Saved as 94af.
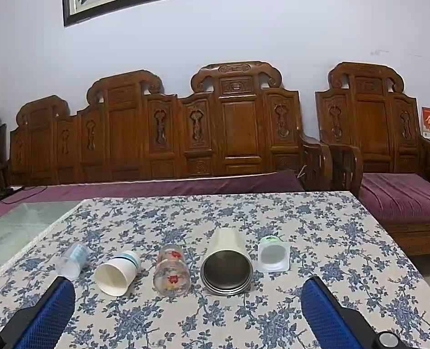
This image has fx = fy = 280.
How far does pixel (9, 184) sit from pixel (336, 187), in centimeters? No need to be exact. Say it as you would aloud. two hundred twenty-seven centimetres
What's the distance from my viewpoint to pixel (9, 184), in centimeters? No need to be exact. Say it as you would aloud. one hundred eighty-one centimetres
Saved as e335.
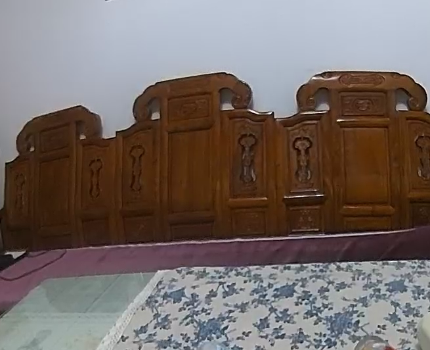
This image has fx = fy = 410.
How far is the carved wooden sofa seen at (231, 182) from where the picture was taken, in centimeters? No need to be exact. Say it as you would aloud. one hundred sixty-six centimetres
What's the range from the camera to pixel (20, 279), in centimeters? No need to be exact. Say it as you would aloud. one hundred forty-six centimetres
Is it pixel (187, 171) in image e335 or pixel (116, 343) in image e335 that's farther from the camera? pixel (187, 171) in image e335
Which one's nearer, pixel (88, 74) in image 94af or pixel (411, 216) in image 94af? pixel (411, 216) in image 94af
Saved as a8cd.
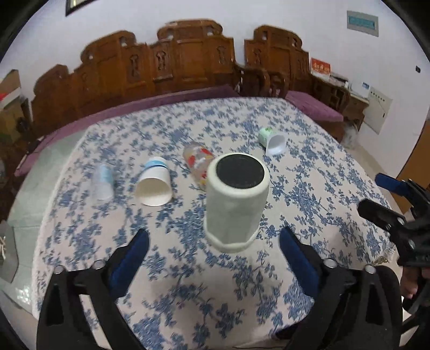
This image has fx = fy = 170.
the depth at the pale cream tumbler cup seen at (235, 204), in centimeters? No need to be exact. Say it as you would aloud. sixteen centimetres
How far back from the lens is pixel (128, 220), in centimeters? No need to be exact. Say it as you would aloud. twenty-eight centimetres
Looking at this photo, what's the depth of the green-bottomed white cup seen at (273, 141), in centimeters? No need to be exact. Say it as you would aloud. thirty-nine centimetres
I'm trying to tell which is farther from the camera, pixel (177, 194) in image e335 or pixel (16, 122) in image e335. pixel (16, 122) in image e335
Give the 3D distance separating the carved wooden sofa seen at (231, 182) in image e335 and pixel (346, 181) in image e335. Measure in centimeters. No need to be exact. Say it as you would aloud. forty-six centimetres
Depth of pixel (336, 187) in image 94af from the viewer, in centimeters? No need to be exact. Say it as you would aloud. one hundred fourteen centimetres
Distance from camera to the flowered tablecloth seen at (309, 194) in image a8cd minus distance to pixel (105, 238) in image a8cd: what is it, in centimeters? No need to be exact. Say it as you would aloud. seven centimetres
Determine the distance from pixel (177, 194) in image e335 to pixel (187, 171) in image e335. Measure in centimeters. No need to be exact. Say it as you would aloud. ten centimetres
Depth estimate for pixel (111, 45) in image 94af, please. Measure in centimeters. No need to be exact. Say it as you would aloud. one hundred sixty-two centimetres
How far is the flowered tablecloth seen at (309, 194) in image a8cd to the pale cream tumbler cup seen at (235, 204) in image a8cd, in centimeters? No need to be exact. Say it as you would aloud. twenty-five centimetres
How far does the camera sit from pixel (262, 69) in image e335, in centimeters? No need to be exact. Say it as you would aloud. one hundred sixty-seven centimetres
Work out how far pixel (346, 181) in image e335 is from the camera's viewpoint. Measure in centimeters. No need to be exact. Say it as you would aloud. one hundred fifty-four centimetres
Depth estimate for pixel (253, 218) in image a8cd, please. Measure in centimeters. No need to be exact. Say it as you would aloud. nineteen centimetres
